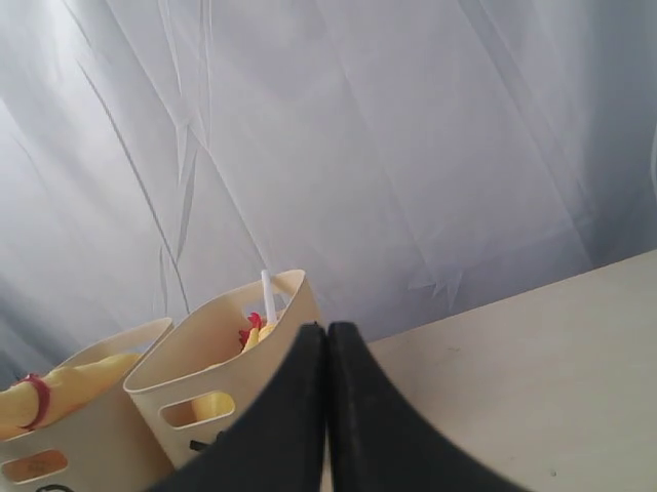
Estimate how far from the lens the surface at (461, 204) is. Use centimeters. ~76.8 cm
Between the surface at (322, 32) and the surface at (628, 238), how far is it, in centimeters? ~53.7 cm
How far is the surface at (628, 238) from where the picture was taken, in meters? ~0.742 m
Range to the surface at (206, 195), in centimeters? ~83.3 cm
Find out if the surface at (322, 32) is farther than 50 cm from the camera yes
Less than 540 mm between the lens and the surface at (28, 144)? no
